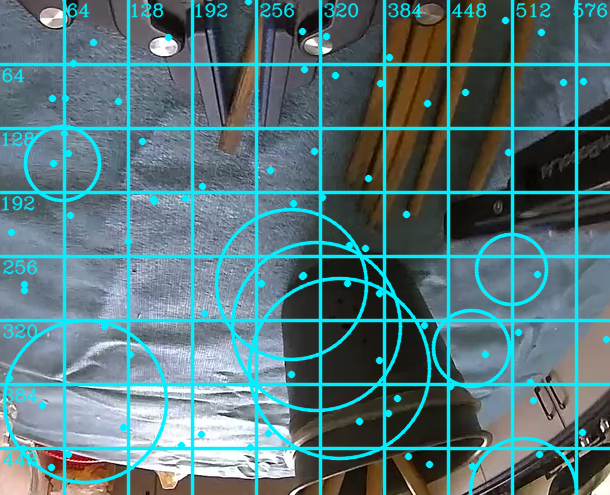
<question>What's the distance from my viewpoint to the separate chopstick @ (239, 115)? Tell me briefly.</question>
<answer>Looks like 12.4 cm.</answer>
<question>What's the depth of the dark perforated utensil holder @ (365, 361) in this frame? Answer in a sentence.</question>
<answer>I'd say 13.0 cm.</answer>
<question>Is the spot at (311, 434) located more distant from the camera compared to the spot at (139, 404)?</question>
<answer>Nope</answer>
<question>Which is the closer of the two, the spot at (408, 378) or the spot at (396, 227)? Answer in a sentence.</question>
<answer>The spot at (408, 378) is closer to the camera.</answer>
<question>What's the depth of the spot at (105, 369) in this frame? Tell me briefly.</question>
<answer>21.1 cm, roughly.</answer>
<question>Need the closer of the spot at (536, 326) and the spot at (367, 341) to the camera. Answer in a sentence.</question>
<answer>The spot at (367, 341) sits closer.</answer>
